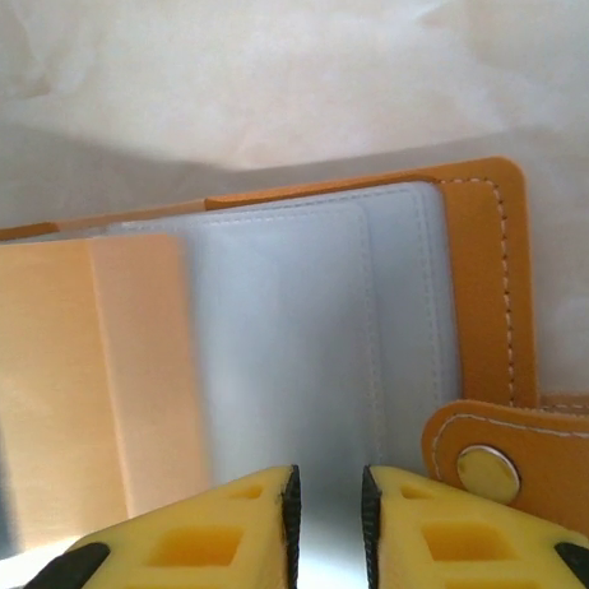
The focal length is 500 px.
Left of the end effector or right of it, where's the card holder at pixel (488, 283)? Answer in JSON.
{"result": "right"}
